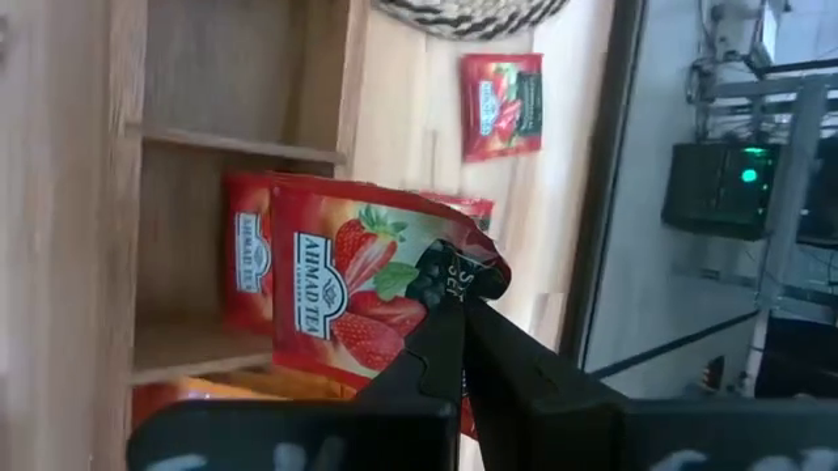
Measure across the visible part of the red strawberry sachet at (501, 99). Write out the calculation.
Actual size ≈ 6.2 cm
Edge pixels: (501, 55), (501, 155)
Apparent size = 155 − 55 = 100 px
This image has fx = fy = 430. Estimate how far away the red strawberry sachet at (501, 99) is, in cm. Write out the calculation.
Distance from the camera = focal length × actual size / apparent size = 430 × 6.2 / 100 = 26.7 cm
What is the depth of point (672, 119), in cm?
237.5
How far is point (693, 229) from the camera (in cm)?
253.0
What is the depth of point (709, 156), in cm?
236.5
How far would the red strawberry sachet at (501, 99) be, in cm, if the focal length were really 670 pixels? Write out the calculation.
Distance from the camera = focal length × actual size / apparent size = 670 × 6.2 / 100 = 41.5 cm
